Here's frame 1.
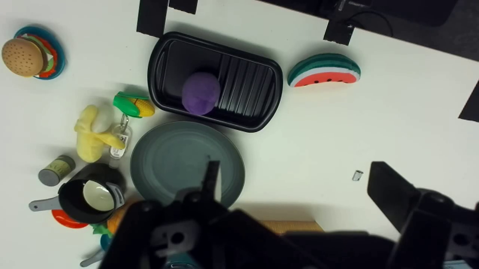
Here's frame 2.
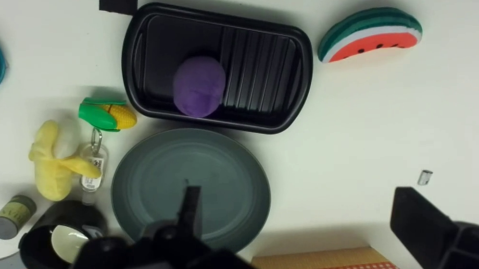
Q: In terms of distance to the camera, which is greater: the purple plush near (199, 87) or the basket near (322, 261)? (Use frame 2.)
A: the basket
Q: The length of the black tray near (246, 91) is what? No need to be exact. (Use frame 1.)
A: 26 cm
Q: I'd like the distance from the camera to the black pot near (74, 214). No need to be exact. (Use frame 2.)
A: 55 cm
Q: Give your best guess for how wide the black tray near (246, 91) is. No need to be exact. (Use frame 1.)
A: 15 cm
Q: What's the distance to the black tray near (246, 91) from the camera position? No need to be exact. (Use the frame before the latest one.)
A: 55 cm
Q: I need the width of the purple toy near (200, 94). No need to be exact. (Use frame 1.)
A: 7 cm
